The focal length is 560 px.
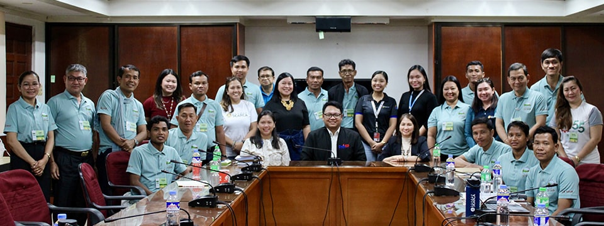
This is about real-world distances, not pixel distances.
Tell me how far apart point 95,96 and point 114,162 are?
3883 mm

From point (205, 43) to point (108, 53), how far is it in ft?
4.38

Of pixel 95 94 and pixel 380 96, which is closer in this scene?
pixel 380 96

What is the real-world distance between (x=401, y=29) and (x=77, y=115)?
4.81 metres

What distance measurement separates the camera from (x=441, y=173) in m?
3.74

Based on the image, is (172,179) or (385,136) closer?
(172,179)

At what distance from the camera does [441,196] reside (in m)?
3.18

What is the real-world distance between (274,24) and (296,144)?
310cm

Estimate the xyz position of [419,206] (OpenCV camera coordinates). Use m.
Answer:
(0.83, 0.66, 3.92)

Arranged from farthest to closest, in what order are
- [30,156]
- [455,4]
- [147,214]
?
[455,4], [30,156], [147,214]

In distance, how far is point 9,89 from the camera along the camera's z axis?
6.83m

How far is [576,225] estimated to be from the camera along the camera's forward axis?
268 cm

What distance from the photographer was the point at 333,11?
7.27 metres

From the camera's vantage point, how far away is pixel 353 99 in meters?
5.83

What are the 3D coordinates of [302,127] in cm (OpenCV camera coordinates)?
(0, 14, 532)

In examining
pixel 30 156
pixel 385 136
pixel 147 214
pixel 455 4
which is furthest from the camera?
pixel 455 4

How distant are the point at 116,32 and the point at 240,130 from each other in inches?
130

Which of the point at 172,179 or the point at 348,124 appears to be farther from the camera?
the point at 348,124

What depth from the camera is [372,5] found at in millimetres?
7195

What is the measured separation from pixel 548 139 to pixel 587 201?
0.44 metres

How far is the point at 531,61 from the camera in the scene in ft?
24.5

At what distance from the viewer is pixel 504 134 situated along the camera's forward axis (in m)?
4.79

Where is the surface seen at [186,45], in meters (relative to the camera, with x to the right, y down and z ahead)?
(-1.58, -0.92, 7.58)
